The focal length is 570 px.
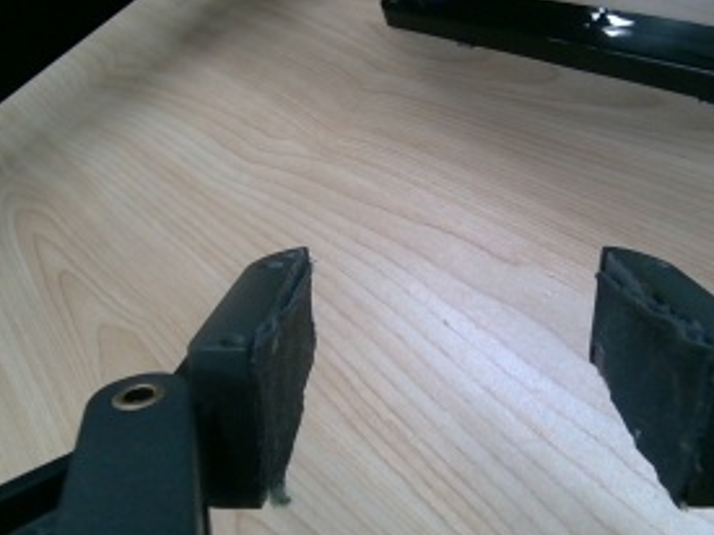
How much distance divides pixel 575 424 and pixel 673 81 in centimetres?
14.6

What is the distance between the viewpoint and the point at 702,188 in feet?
0.617

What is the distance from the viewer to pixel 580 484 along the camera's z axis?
153mm

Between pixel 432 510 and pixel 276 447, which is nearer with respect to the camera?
pixel 276 447

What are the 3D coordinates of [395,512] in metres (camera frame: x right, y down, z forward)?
(0.012, 0.074, 0.171)

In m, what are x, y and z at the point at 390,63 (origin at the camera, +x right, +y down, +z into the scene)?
(0.019, -0.111, 0.305)

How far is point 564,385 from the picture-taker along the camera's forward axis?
17.0cm

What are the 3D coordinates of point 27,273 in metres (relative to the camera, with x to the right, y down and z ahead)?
(-0.181, 0.004, 0.328)

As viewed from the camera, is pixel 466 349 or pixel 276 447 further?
pixel 466 349

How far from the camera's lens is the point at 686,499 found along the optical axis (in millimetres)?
73

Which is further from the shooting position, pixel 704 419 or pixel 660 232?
pixel 660 232

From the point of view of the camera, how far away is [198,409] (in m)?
0.072

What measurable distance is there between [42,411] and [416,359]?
173 mm

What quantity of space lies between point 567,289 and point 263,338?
0.142m

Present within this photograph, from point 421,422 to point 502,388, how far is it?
0.028 meters

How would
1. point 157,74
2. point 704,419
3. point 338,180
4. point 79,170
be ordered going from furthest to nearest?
1. point 157,74
2. point 79,170
3. point 338,180
4. point 704,419

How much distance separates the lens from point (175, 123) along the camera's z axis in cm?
35.9

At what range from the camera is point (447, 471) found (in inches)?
6.74

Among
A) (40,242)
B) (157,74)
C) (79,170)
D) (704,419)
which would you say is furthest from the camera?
(157,74)

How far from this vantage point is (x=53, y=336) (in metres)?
0.286

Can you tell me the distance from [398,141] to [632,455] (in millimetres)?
171

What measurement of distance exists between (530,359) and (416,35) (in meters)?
0.209

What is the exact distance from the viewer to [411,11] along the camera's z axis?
30.6cm
